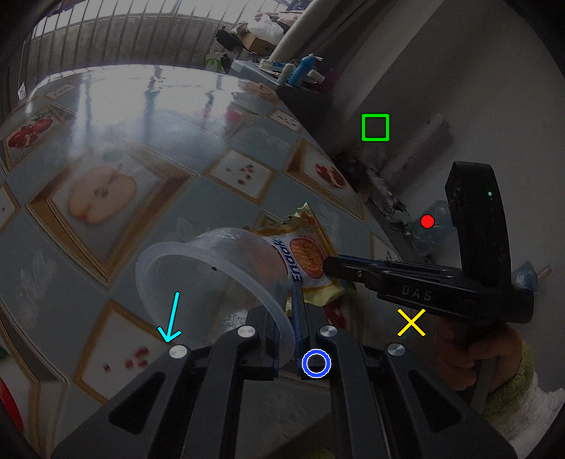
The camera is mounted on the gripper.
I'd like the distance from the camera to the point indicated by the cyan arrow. 10.7 centimetres.
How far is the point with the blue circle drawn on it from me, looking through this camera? 6.5 centimetres.
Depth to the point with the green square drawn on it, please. 131.8 centimetres.
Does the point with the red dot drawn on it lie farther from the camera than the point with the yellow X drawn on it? Yes.
